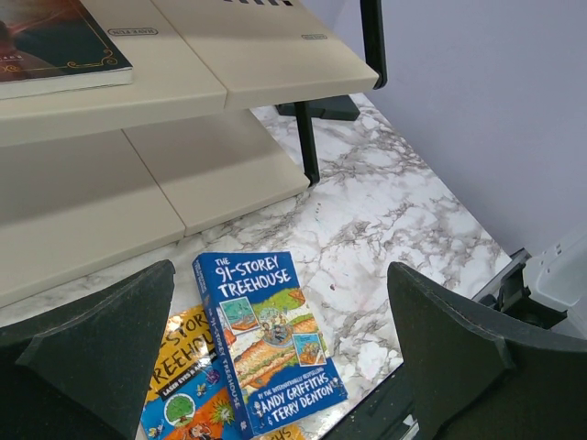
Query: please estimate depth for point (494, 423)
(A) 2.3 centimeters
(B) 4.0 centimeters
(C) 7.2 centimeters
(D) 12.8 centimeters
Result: (C) 7.2 centimeters
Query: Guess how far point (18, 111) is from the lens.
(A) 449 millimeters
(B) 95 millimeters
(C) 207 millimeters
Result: (C) 207 millimeters
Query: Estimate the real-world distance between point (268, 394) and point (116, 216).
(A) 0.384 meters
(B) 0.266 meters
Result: (B) 0.266 meters
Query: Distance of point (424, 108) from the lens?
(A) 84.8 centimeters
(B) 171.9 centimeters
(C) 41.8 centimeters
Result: (A) 84.8 centimeters
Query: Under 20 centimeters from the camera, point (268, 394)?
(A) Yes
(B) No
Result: (B) No
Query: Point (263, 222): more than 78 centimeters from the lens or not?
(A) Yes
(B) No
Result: (B) No
